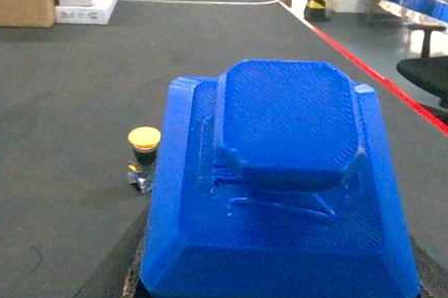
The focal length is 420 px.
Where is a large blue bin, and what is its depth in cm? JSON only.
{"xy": [277, 248], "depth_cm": 6.4}
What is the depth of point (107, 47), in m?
1.01
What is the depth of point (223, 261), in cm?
6.4
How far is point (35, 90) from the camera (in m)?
0.78
